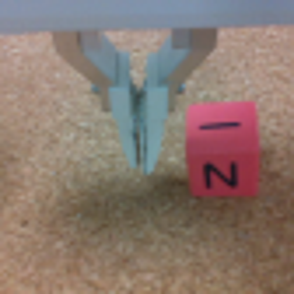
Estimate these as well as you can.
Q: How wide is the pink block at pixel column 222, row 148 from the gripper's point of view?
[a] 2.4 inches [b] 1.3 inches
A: [b]
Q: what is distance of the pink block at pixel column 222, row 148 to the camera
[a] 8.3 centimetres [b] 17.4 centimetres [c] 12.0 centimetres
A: [b]
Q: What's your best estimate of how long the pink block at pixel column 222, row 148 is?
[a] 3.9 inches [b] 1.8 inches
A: [b]
